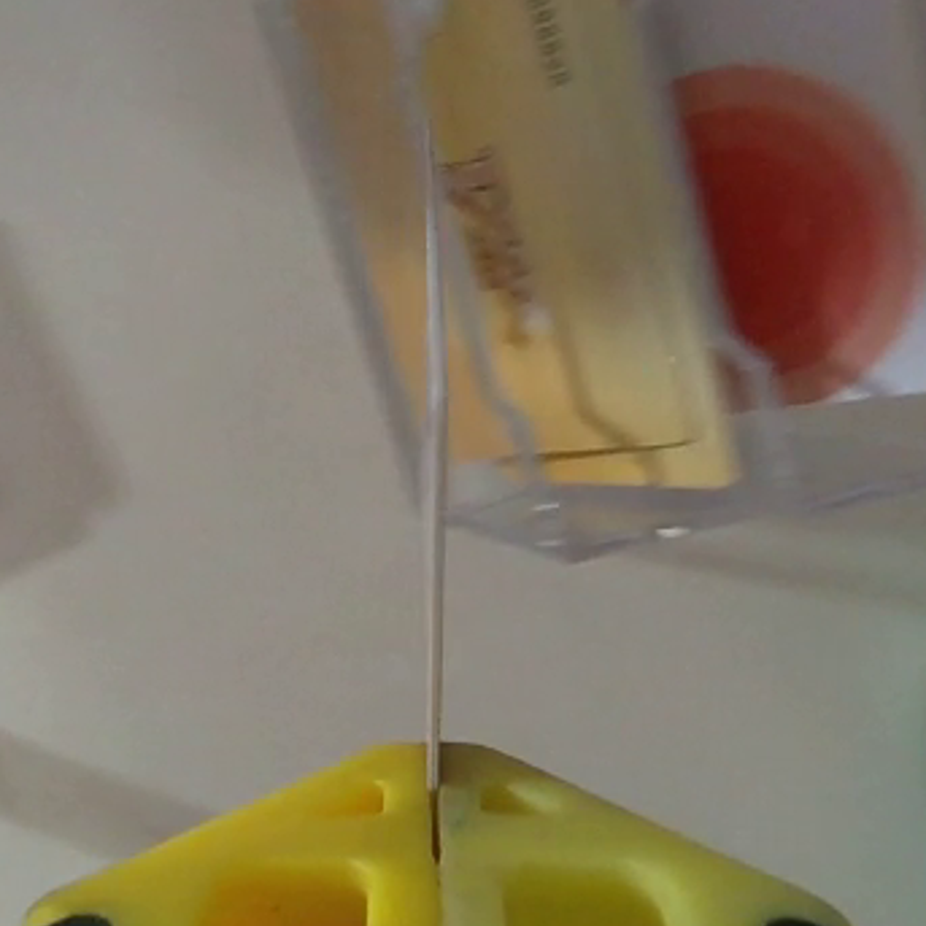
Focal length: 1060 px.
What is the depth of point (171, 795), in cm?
21.3
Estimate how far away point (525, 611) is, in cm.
21.2
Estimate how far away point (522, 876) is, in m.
0.070
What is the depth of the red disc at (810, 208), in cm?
15.2
